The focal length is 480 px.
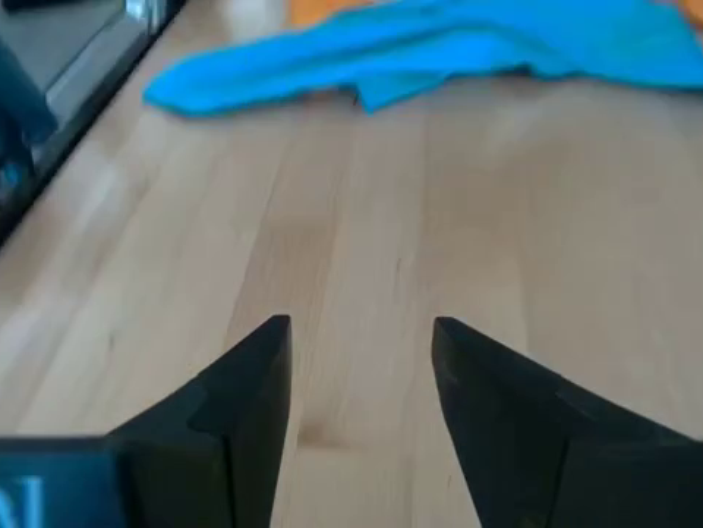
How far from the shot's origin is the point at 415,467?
0.182m

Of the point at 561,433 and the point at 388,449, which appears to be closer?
the point at 561,433

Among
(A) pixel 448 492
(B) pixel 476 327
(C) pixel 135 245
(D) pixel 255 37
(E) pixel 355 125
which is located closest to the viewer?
(A) pixel 448 492

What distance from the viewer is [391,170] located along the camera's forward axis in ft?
0.973

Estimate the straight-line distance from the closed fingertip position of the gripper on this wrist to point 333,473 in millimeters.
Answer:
99

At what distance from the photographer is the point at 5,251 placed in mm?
311

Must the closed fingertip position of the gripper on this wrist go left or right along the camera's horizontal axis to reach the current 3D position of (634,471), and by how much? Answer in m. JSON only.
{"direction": "right", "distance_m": 0.024}

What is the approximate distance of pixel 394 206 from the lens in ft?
0.906

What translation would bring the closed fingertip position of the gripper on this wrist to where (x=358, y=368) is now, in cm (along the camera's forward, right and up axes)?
(10.3, -0.3, -2.8)

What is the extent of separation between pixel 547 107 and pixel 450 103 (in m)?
0.062

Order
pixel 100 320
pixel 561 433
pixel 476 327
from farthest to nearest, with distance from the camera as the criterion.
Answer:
pixel 100 320 → pixel 476 327 → pixel 561 433

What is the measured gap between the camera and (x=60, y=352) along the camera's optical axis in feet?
0.808

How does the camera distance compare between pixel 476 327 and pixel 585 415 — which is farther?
pixel 476 327

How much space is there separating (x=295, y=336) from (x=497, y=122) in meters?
0.192

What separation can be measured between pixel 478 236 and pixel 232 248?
137mm

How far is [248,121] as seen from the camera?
36.3 centimetres

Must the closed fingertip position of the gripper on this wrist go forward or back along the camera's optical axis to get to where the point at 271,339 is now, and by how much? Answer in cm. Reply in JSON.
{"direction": "back", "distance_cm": 2.0}

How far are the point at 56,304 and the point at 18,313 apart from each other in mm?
25

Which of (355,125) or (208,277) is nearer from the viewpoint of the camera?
(208,277)

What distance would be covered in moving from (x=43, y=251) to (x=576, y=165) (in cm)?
33.4

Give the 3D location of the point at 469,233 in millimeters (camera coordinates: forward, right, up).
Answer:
(254, 61, 16)

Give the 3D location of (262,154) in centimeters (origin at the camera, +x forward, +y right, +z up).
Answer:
(33.1, -6.2, 7.6)

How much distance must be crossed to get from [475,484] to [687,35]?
1.137ft

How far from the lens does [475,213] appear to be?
263 millimetres

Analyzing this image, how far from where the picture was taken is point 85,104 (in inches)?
16.53

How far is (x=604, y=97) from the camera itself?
310 mm

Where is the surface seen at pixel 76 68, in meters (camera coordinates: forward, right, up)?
(0.474, -0.282, 0.201)
